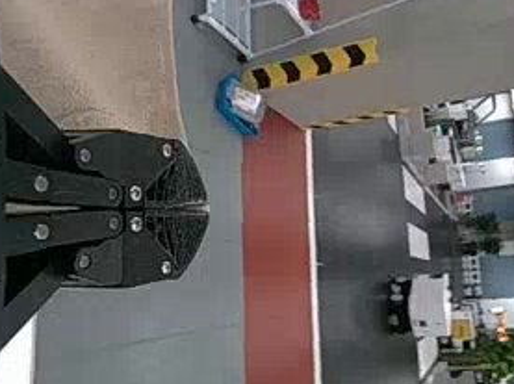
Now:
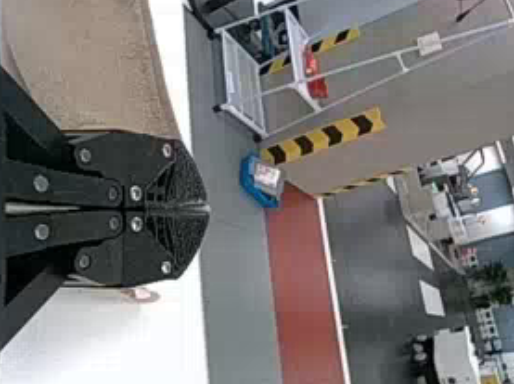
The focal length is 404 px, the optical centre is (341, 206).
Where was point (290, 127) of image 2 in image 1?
[277, 49]
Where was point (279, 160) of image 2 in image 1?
[262, 85]
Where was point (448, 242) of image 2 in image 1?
[444, 187]
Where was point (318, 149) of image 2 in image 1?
[305, 77]
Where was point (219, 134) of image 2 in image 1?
[198, 49]
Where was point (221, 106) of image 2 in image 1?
[200, 17]
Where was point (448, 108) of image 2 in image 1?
[451, 47]
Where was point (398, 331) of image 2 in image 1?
[378, 270]
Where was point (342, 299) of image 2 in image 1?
[320, 236]
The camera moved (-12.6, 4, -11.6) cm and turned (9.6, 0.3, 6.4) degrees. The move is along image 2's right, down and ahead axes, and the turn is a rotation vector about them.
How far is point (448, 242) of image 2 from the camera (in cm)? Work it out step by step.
In image 1: (444, 187)
Lens distortion: small
With the camera's turn undone = (444, 187) rotated by (-9.6, -0.3, -6.4) degrees = (443, 243)
Disparity in x = 443 − 448 = -5 px, too small to triangulate
Depth ≈ 1125.6 cm
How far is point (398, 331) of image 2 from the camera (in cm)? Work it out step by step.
In image 1: (378, 270)
Lens distortion: small
With the camera's turn undone = (378, 270) rotated by (-9.6, -0.3, -6.4) degrees = (388, 337)
Disparity in x = 388 − 398 = -10 px
Pixels from centre = 388 − 341 = 47 px
Depth = (focal length × move right − pixels from centre × move ahead) / disparity = (404 × (-12.6) − 47 × (-11.6)) / (-10) = (-5090.4 − (-545.2)) / (-10) = -4545.2 / (-10) = 454.5 cm
